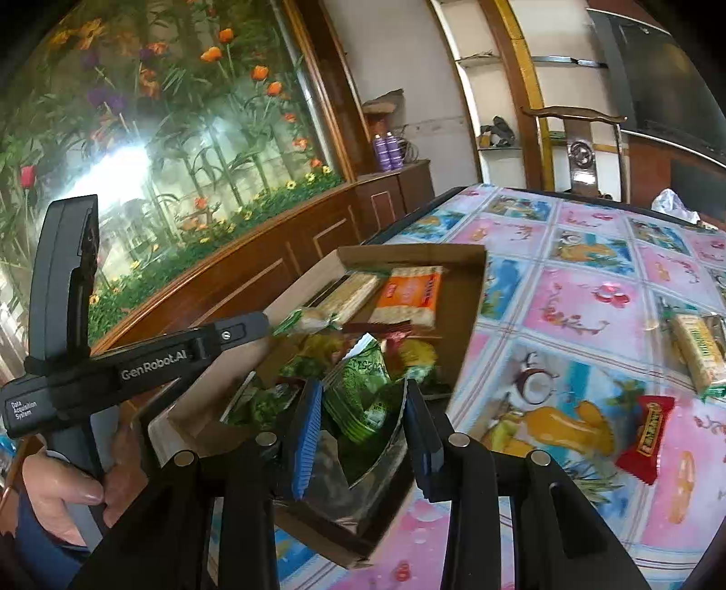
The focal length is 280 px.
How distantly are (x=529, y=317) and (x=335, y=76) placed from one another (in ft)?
5.55

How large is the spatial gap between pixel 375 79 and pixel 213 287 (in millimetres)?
1661

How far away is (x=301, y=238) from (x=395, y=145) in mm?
778

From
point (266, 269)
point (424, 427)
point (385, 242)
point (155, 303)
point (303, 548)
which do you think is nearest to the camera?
point (424, 427)

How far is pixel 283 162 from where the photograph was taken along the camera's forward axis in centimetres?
111.8

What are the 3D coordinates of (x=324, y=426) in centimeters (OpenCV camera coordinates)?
(-1.5, 5.0, 11.5)

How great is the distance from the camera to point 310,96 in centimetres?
108.4

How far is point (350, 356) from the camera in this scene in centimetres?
12.8

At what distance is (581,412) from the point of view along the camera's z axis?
136 mm

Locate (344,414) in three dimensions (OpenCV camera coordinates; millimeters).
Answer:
(-6, 42, 110)

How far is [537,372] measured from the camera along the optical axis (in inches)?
6.95

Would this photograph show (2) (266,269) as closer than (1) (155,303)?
No

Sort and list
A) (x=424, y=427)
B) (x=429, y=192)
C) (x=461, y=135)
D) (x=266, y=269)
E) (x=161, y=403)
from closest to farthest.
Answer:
(x=424, y=427), (x=161, y=403), (x=266, y=269), (x=461, y=135), (x=429, y=192)

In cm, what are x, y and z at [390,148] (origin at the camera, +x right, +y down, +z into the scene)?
(18.1, -91.4, 134.3)

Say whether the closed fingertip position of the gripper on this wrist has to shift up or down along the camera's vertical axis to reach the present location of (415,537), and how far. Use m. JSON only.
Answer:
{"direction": "down", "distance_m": 0.087}

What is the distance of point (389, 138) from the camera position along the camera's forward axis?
4.289ft

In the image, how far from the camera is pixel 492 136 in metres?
1.12

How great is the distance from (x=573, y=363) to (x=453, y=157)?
1.67 meters

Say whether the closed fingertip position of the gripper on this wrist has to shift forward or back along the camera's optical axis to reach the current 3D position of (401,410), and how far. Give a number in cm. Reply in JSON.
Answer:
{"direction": "back", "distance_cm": 2.9}

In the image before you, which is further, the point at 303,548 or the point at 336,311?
the point at 336,311

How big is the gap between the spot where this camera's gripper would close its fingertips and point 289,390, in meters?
0.08

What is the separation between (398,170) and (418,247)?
129.2 centimetres

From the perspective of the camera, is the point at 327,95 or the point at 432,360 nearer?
the point at 432,360

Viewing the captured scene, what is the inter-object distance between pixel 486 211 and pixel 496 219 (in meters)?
0.04

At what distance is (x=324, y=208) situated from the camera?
122.0 centimetres

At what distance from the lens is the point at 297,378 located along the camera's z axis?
0.19m

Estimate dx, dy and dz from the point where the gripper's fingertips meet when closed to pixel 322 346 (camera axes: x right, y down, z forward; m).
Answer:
(-0.027, -0.012, 0.076)
